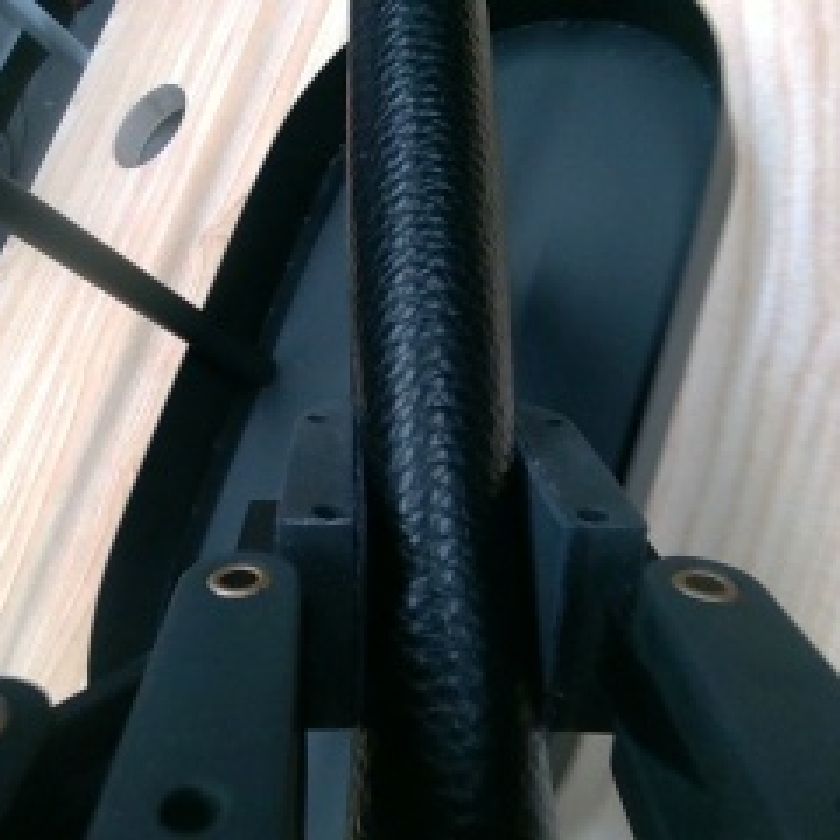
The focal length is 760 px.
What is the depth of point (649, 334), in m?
0.212
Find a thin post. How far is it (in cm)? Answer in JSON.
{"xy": [50, 246], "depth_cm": 20.4}
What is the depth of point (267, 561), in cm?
7.7
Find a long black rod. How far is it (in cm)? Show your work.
Location: (432, 264)
Edges: (359, 421), (513, 418)
Size in the image = √((513 − 359)² + (421 − 418)²) = 154 px
Physical size ≈ 1.9 cm
Depth = focal length × physical size ÷ size in the image = 760 × 1.9 ÷ 154 = 9.4 cm
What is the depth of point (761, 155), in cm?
21.6
